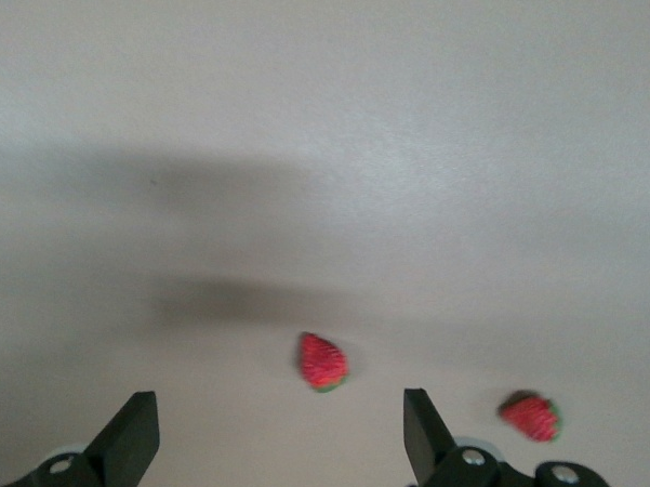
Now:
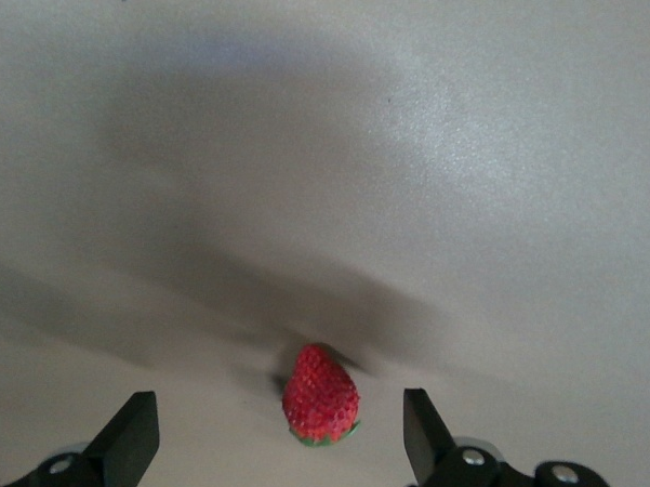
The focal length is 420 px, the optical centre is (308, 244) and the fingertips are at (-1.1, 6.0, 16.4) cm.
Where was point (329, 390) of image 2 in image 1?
[325, 354]
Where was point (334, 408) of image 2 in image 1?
[329, 363]
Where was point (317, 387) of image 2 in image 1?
[316, 354]
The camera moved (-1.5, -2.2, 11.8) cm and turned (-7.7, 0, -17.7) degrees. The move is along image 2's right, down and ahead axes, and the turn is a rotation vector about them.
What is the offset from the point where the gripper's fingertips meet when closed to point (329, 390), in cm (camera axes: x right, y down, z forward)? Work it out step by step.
Same point in image 1: (325, 354)
Lens distortion: small
Corrected for the turn = (325, 354) rotated by (7.7, 0, 17.7) degrees = (300, 296)
Parallax in y = 296 - 390 = -94 px
Pixels from centre = 296 - 244 = 52 px
Depth = (focal length * move down - pixels from centre * move ahead) / parallax = (420 * (-2.2) - 52 * 11.8) / (-94) = (-924 - 613.6) / (-94) = -1537.6 / (-94) = 16.4 cm
Right of the camera = (x - centre x) * depth / focal length = (329 - 308) * 16.4 / 420 = 0.8 cm
Down from the camera = (y - centre y) * depth / focal length = (390 - 244) * 16.4 / 420 = 5.7 cm
From the fingertips = (right, down, depth) - fingertips = (0.8, 5.7, 16.4) - (-1.1, 6.0, 16.4) = (1.9, -0.3, 0.0) cm
Is that point where the fingertips would close? yes
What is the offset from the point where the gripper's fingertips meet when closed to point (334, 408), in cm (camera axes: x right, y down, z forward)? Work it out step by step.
Same point in image 1: (329, 363)
Lens distortion: small
Corrected for the turn = (329, 363) rotated by (7.7, 0, 17.7) degrees = (301, 305)
Parallax in y = 305 - 408 = -103 px
Pixels from centre = 305 - 244 = 61 px
Depth = (focal length * move down - pixels from centre * move ahead) / parallax = (420 * (-2.2) - 61 * 11.8) / (-103) = (-924 - 719.8) / (-103) = -1643.8 / (-103) = 16.0 cm
Right of the camera = (x - centre x) * depth / focal length = (334 - 308) * 16.0 / 420 = 1.0 cm
Down from the camera = (y - centre y) * depth / focal length = (408 - 244) * 16.0 / 420 = 6.2 cm
From the fingertips = (right, down, depth) - fingertips = (1.0, 6.2, 16.0) - (-1.1, 6.0, 16.4) = (2.1, 0.2, -0.4) cm
Is that point where the fingertips would close? maybe
